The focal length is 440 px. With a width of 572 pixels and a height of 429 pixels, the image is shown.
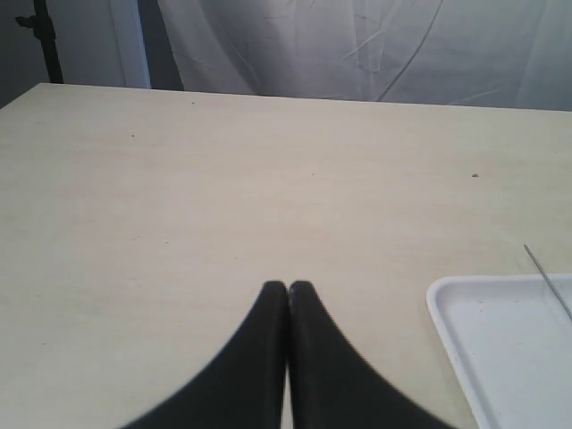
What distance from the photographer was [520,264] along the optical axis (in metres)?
0.344

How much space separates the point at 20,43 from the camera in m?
0.735

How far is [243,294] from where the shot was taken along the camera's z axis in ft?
1.017

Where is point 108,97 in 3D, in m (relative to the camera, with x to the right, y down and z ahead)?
(-0.230, -0.126, 0.579)

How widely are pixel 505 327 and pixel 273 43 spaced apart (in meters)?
0.537

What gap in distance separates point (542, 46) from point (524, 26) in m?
0.042

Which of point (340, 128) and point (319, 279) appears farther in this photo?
point (340, 128)

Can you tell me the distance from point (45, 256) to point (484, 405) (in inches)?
12.36

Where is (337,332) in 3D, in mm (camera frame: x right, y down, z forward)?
(11, 28, 89)

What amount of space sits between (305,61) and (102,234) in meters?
0.447

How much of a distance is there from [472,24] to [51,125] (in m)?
0.567

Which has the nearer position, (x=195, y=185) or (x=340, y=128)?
(x=195, y=185)

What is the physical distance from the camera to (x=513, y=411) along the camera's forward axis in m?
0.247

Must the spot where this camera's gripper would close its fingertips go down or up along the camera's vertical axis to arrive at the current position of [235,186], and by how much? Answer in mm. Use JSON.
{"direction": "up", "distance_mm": 39}

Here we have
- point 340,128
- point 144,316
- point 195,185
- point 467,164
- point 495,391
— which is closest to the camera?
point 495,391

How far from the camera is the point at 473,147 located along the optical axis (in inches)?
19.49

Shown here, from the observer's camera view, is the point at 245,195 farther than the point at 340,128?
No

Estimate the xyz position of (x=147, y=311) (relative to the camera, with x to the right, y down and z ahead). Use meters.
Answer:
(-0.092, 0.078, 0.296)

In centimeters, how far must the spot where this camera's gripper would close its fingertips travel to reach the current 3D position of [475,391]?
19.2

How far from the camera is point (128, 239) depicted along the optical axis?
353 mm

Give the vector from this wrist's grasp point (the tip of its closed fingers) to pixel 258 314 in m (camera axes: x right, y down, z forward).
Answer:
(-0.007, -0.006, -0.025)

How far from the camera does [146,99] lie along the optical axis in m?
0.577

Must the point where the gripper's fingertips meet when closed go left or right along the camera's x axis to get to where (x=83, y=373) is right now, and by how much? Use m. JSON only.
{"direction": "left", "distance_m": 0.118}

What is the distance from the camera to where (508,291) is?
317 mm

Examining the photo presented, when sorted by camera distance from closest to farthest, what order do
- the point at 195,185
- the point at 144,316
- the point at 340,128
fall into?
the point at 144,316 → the point at 195,185 → the point at 340,128

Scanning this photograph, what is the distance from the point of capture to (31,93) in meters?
0.585

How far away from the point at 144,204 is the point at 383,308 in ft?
0.734
